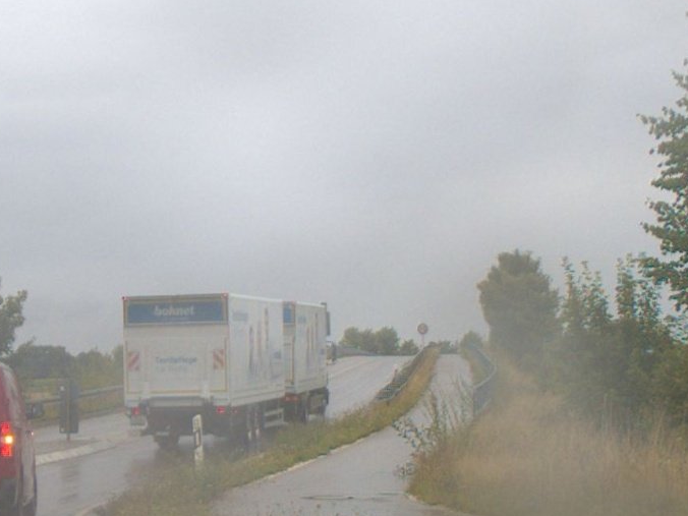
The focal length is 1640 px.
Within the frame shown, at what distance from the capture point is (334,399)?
46.5 meters

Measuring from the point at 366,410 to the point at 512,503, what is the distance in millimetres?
30344

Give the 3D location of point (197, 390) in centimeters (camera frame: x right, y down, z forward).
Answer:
(-334, 289, 3757)

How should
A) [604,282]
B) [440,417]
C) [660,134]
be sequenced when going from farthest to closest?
[604,282] → [440,417] → [660,134]

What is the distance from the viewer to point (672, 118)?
18.9 meters

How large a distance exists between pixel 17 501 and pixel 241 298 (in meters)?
22.3

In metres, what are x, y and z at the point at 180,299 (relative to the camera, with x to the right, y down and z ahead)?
(-3.74, 0.92, 37.74)

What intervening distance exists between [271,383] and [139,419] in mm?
5473

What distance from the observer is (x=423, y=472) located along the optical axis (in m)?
22.7

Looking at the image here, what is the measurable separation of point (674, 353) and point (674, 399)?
0.89 metres

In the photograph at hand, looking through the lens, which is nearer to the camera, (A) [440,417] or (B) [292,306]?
(A) [440,417]

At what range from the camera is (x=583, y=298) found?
34.7 meters

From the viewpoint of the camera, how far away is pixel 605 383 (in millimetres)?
33528

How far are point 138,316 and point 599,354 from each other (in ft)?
34.8

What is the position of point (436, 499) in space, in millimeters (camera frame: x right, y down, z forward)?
(1061, 2669, 19184)

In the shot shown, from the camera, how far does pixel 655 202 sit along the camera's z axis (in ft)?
68.5

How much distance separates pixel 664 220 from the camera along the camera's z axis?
20747 millimetres

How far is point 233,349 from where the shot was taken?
3781 cm

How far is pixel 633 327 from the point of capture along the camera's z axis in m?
33.8

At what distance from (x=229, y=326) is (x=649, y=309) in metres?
9.67

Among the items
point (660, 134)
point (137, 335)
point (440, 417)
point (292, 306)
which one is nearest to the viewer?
point (660, 134)

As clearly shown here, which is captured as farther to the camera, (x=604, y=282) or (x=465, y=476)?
(x=604, y=282)
